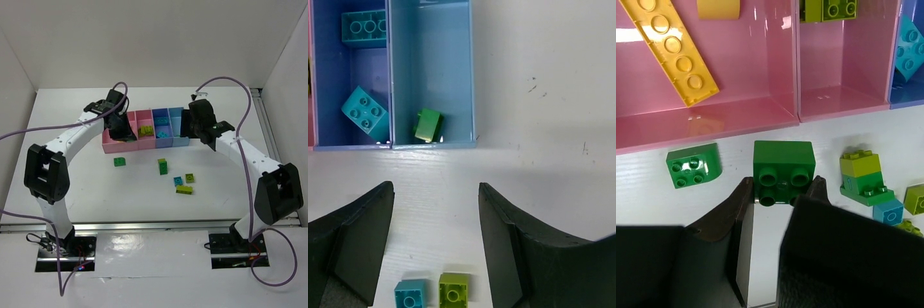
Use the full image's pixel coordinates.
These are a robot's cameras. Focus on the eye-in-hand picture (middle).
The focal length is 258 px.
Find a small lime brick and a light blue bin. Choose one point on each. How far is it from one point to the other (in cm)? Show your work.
Small lime brick: pixel (453, 291), depth ≈ 28.1 cm
Light blue bin: pixel (432, 59), depth ≈ 29.4 cm
Offset across the image ≈ 26.1 cm
Depth offset = 29.4 − 28.1 = 1.3 cm
Total distance = √(offset across the image² + depth offset²) = √(26.1² + 1.3²) = 26.1 cm
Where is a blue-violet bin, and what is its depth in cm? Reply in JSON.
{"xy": [327, 99], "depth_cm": 25.5}
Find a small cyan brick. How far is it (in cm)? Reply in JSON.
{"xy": [411, 298], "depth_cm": 28.7}
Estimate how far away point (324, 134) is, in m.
0.25
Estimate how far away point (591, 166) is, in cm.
27.9
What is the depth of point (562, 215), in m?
0.28
